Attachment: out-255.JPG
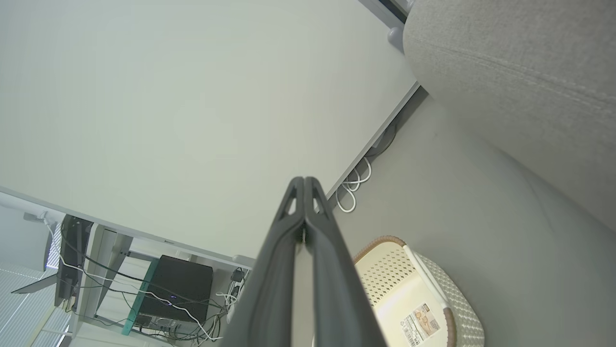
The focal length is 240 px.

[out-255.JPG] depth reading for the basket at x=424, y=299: 0.489 meters.
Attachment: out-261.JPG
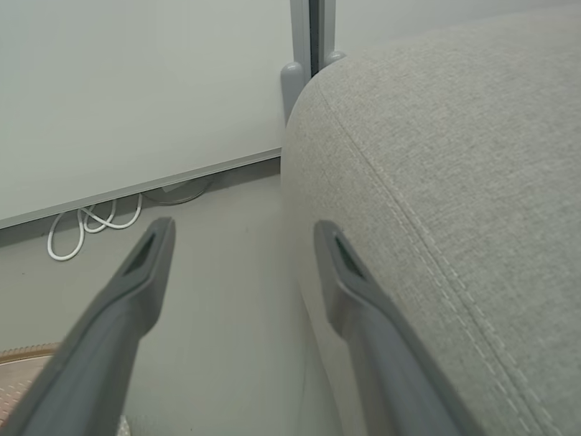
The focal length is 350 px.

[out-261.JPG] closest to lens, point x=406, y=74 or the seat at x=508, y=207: The seat at x=508, y=207.
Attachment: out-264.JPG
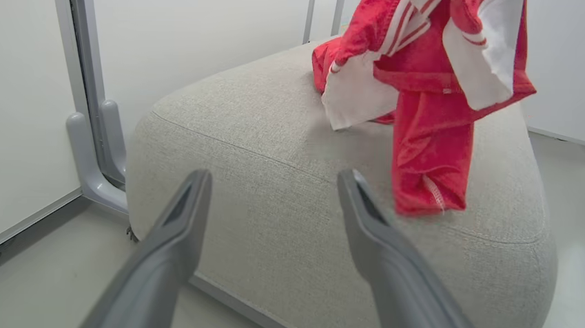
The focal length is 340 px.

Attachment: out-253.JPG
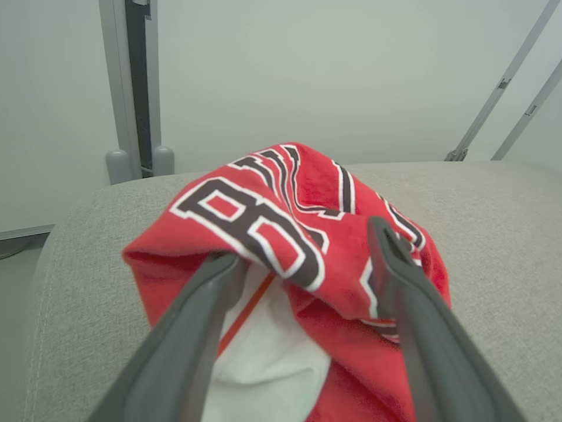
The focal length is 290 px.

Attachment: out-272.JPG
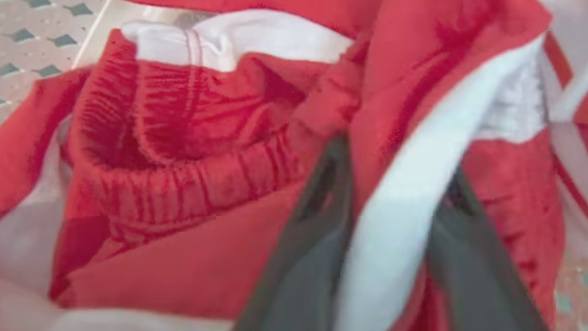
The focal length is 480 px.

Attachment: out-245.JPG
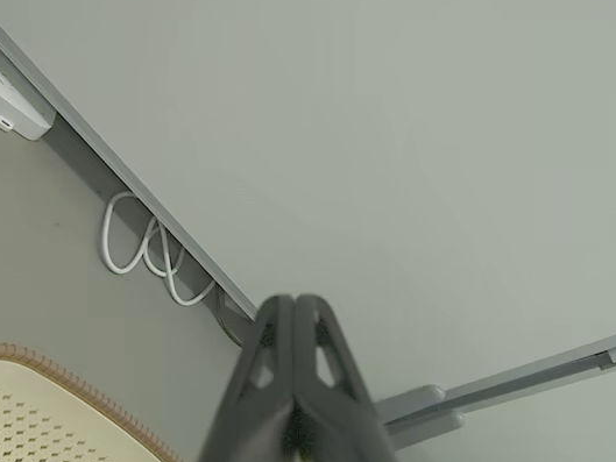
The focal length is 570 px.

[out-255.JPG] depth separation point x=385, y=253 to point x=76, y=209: 0.235 meters.
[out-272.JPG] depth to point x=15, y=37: 0.152 meters.
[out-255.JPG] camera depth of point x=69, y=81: 0.542 meters.
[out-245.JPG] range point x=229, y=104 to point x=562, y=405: 0.698 meters.
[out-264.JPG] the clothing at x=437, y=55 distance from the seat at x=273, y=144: 0.197 meters.
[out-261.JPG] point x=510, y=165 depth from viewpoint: 0.187 meters.
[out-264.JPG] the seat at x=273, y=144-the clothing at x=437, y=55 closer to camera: The clothing.
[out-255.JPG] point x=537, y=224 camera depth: 0.385 meters.
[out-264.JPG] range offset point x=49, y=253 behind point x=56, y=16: 0.105 meters.
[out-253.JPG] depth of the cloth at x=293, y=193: 0.132 meters.
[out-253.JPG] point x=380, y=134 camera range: 0.819 meters.
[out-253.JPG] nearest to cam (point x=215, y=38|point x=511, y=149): Point x=215, y=38.
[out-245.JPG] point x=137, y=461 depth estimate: 0.473 meters.
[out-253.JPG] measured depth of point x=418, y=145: 0.937 meters.
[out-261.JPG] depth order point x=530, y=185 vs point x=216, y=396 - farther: Point x=216, y=396.
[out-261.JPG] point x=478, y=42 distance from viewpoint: 0.289 meters.
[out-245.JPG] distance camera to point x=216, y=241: 0.784 meters.
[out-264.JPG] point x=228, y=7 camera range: 0.943 meters.
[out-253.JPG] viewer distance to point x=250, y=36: 0.512 meters.
